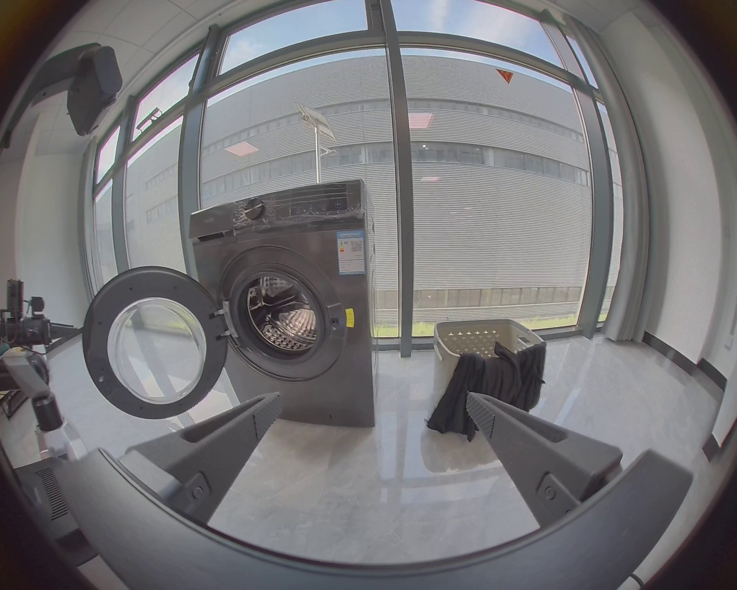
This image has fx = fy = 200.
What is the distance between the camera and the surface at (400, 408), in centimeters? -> 79.9
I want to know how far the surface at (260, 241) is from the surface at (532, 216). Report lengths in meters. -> 1.489
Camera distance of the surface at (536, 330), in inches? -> 47.2
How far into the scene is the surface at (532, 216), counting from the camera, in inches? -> 39.7
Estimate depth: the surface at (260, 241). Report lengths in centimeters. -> 51.0
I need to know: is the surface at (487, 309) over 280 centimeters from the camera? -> No
